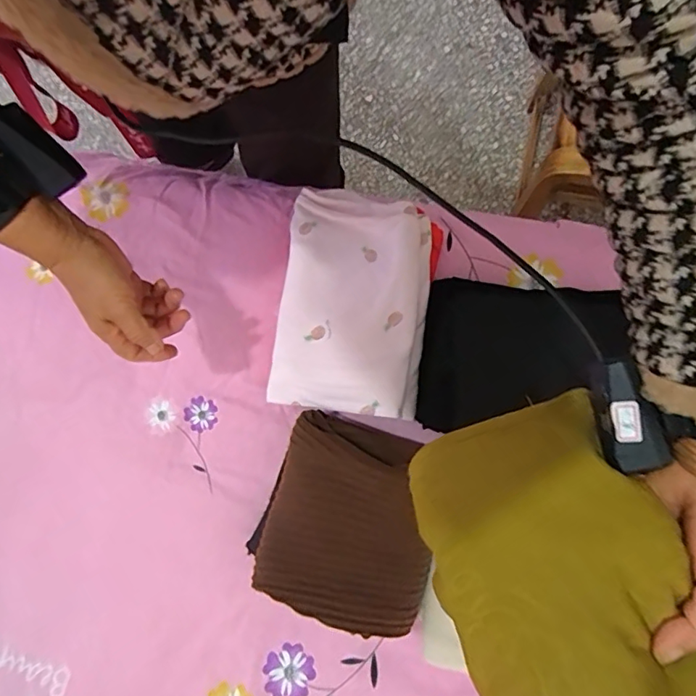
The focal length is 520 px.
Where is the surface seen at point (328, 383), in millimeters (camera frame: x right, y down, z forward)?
(-22, 42, 601)

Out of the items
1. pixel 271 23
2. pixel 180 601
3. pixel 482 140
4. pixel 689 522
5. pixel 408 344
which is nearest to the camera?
pixel 271 23

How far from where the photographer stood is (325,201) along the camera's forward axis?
2.113ft

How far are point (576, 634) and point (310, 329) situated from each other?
1.368 ft

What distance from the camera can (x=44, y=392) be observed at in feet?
2.361

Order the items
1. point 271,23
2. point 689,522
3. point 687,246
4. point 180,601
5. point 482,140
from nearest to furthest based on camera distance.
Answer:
point 271,23
point 687,246
point 689,522
point 180,601
point 482,140

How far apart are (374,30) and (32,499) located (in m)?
1.265

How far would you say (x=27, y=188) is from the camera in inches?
15.74

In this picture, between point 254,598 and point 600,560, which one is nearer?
point 600,560

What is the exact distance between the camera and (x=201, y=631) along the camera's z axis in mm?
649

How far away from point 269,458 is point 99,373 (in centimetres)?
26.7

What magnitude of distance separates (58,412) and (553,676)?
67.9 cm

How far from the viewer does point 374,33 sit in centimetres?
129.2

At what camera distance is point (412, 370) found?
0.598 meters

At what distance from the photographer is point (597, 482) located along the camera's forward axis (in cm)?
30.8

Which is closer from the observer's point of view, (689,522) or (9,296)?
(689,522)

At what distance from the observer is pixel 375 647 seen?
617 millimetres

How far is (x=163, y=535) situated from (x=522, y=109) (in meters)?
1.154

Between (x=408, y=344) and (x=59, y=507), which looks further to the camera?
(x=59, y=507)

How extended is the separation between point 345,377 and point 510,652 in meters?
0.349

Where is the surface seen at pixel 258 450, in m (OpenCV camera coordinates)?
(-0.118, 0.135, 0.678)

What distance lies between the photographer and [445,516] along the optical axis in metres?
0.339

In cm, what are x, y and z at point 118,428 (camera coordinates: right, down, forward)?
(-31.2, 11.0, 70.1)
